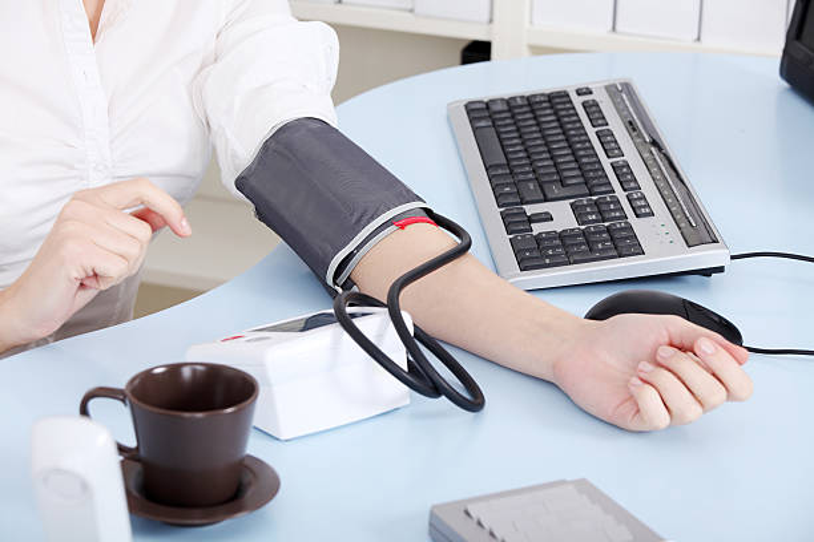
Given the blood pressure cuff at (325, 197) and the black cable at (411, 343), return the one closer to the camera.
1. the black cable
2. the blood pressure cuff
1
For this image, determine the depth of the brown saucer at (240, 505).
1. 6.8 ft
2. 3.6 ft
2
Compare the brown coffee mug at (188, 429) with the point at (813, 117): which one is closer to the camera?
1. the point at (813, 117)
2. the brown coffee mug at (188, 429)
2
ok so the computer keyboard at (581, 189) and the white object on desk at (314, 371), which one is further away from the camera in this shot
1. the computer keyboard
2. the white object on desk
1
